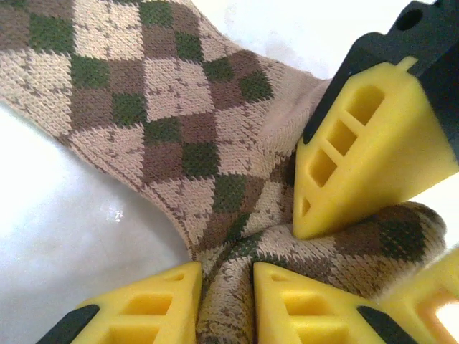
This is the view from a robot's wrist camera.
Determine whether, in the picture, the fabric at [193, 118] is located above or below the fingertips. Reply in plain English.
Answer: The fabric at [193, 118] appears above the fingertips in the picture.
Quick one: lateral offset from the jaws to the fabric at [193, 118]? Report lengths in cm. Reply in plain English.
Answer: Taken left-right from the claw, the fabric is located 1.2cm left.
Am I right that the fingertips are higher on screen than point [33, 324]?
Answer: Yes.
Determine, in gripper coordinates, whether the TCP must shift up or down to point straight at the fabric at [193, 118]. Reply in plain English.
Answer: To aim directly at the fabric at [193, 118], the end effector must shift, in its own frame, up.
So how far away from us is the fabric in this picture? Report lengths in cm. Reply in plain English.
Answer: In camera coordinates, the fabric has a depth of 9.7cm.
